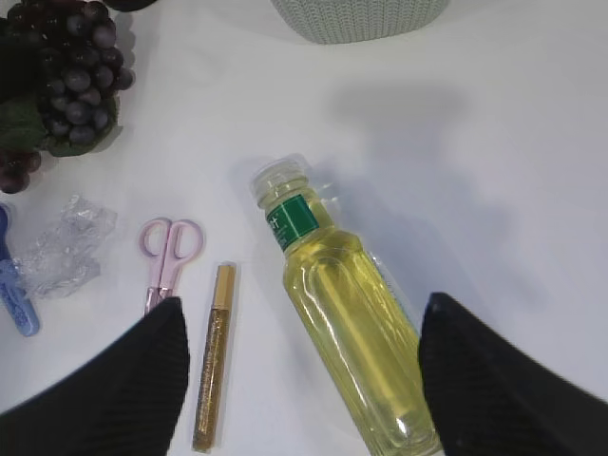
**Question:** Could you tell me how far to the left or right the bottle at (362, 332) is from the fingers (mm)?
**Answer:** 39 mm right

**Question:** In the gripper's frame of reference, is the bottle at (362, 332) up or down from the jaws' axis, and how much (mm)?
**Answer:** 112 mm down

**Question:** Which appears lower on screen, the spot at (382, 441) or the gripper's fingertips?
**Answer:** the spot at (382, 441)

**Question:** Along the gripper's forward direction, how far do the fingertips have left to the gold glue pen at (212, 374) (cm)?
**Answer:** 15.8 cm

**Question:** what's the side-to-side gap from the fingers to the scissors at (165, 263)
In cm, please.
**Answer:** 10.2 cm left

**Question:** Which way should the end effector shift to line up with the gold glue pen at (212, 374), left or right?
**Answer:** left

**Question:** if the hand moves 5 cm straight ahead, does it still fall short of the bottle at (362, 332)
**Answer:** yes

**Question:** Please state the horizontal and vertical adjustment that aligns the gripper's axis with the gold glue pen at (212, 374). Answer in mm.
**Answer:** 61 mm left; 172 mm down

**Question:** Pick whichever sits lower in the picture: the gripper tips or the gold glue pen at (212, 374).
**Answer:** the gold glue pen at (212, 374)

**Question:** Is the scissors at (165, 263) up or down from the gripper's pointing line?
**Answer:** down

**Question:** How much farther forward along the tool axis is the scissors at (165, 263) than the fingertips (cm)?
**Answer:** 21.8 cm

